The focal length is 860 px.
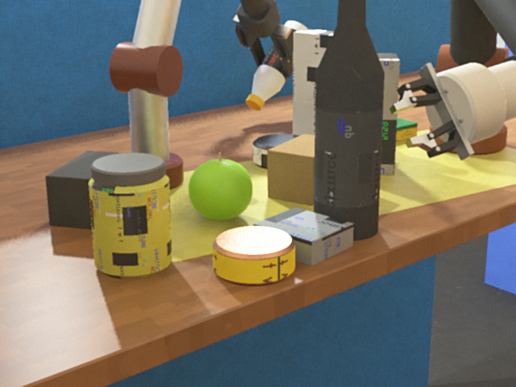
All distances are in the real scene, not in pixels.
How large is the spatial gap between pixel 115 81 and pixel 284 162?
24.6cm

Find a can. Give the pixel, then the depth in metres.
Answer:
(253, 255), 0.848 metres

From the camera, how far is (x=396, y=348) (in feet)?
7.282

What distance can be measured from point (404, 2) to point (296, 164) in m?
0.965

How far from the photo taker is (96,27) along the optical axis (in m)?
1.432

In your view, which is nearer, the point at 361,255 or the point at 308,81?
the point at 361,255

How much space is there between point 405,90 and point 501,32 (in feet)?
0.821

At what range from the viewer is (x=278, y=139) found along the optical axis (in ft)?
4.157

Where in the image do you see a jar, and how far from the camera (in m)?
[131, 215], 0.850 m

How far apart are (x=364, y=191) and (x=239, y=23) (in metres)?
0.555

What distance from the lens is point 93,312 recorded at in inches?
31.76

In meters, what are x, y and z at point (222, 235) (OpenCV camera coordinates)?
(-0.037, 0.043, 0.899)

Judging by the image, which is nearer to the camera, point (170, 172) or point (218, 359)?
point (170, 172)

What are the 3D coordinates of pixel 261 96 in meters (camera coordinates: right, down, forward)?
(0.006, -0.167, 1.474)

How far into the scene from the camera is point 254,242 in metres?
0.879

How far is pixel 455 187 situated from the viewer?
116.1cm

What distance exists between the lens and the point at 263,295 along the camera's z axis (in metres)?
0.840

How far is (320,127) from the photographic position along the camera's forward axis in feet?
3.128

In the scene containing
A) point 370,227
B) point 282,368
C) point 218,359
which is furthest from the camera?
point 282,368
